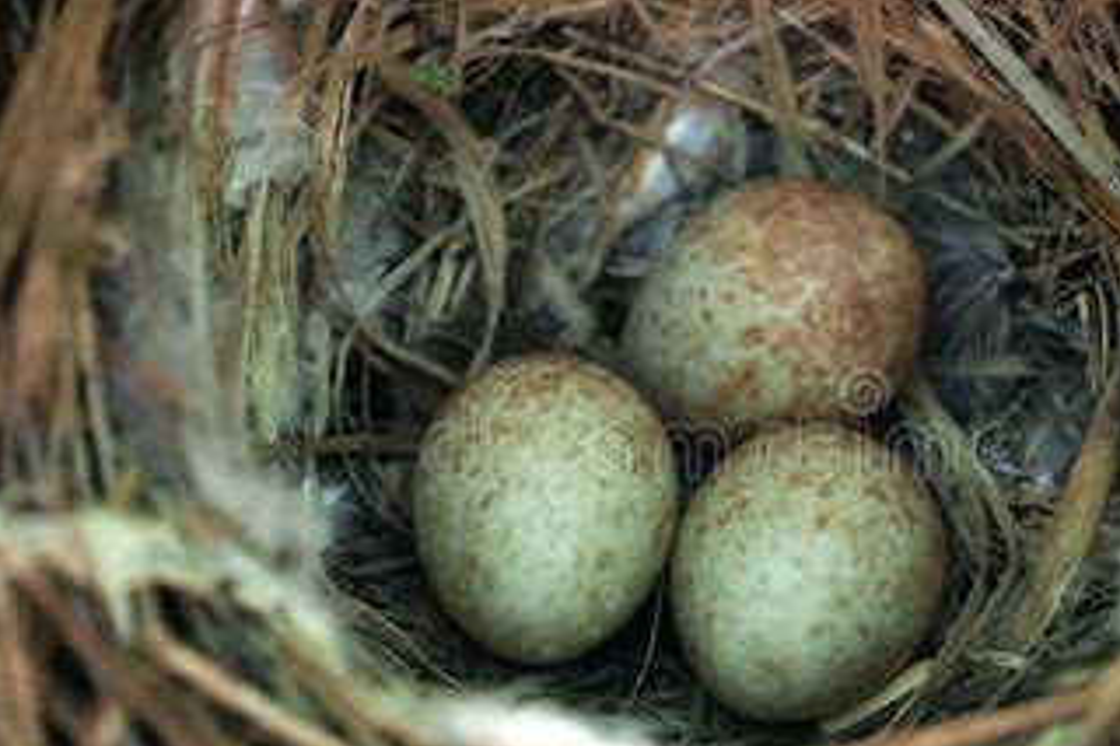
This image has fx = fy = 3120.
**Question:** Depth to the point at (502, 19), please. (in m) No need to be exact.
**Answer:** 0.26 meters

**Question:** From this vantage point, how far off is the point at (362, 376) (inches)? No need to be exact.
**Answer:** 10 inches

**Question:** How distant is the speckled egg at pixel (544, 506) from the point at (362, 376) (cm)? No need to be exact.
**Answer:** 3 centimeters

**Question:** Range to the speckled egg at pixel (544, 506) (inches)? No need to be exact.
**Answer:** 9 inches

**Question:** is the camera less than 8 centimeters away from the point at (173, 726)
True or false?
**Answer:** false

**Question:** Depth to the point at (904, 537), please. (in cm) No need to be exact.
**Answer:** 24 centimeters

